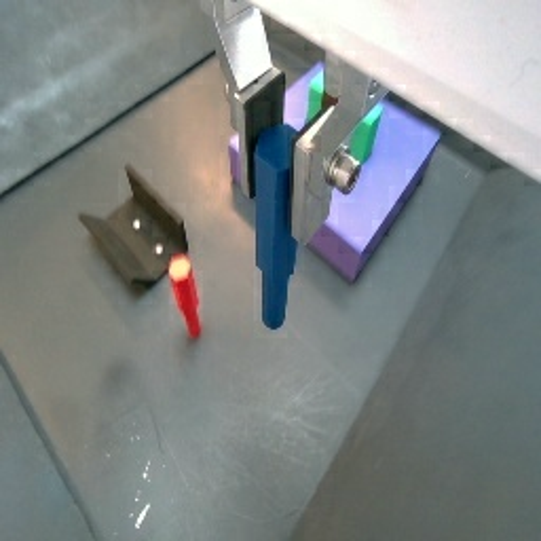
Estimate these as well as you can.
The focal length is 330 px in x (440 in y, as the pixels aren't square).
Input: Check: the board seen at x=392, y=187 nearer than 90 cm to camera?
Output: Yes
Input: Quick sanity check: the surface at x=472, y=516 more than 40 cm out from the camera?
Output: No
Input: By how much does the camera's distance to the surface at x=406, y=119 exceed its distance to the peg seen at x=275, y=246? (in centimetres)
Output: 36.3 cm
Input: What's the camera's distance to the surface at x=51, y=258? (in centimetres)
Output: 45.3 cm
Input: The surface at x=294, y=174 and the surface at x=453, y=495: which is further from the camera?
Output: The surface at x=453, y=495
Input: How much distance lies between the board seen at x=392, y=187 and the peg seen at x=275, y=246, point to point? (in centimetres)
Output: 34.9 cm
